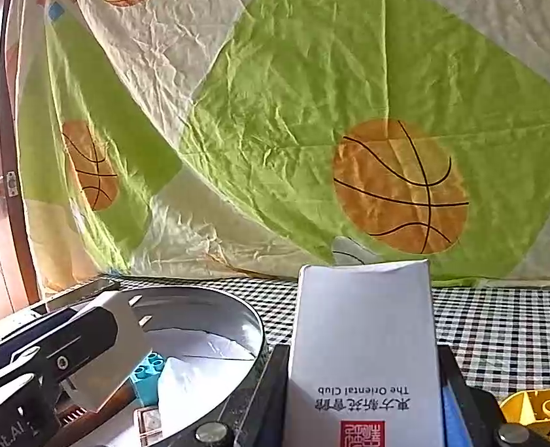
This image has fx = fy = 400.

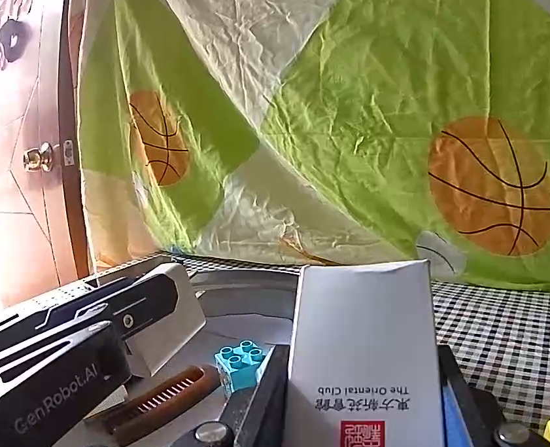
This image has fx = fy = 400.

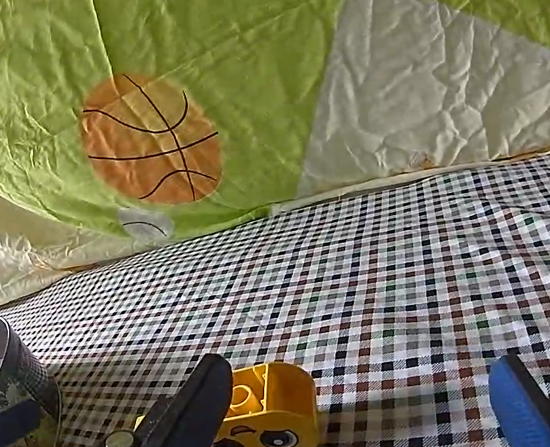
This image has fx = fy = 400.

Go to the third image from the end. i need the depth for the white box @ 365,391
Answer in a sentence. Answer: The z-distance from the camera to the white box @ 365,391 is 93 millimetres.
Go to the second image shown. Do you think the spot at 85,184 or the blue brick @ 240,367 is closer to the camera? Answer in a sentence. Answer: Comparing how far the spot at 85,184 and the blue brick @ 240,367 are from the camera, the nearer is the blue brick @ 240,367.
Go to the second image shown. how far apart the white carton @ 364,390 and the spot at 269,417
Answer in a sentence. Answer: The white carton @ 364,390 and the spot at 269,417 are 25 millimetres apart.
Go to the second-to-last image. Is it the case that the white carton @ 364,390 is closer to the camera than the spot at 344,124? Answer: Yes
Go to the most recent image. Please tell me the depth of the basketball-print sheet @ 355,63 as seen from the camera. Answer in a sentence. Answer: Relative to the camera, the basketball-print sheet @ 355,63 sits at a depth of 338 millimetres.
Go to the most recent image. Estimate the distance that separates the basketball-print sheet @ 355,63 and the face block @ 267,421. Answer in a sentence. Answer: The basketball-print sheet @ 355,63 and the face block @ 267,421 sit about 302 millimetres from each other.
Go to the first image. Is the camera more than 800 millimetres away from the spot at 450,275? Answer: No
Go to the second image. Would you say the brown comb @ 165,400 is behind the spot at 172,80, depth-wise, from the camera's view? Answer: No
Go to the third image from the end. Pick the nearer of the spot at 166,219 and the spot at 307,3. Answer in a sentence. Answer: Looking at the spot at 166,219 and the spot at 307,3, the camera sits closer to the spot at 307,3.
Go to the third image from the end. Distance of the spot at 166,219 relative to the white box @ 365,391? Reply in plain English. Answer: Straight-line distance, the white box @ 365,391 to the spot at 166,219: 555 millimetres.
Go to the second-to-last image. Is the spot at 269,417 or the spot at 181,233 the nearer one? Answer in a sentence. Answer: Between the spot at 181,233 and the spot at 269,417, the nearer to the camera turns out to be the spot at 269,417.
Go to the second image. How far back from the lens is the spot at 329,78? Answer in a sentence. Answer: The camera is separated from the spot at 329,78 by 471 millimetres.
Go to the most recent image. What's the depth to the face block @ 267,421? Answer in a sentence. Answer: The distance from the camera to the face block @ 267,421 is 154 millimetres.
